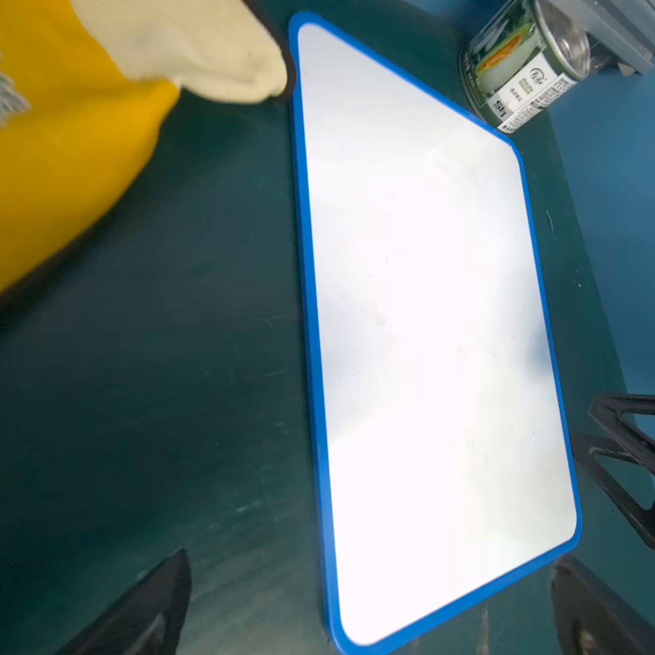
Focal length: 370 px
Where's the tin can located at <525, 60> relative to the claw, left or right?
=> right
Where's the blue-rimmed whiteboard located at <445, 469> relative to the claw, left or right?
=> right
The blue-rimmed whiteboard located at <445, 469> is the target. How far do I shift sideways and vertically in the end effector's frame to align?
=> right: 1.6 inches and down: 2.2 inches
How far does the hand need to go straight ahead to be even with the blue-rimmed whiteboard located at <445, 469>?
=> about 3.3 inches
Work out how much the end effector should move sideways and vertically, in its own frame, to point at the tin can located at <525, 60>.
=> right: 4.2 inches and up: 5.4 inches
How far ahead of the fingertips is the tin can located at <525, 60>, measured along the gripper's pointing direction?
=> about 9.6 inches
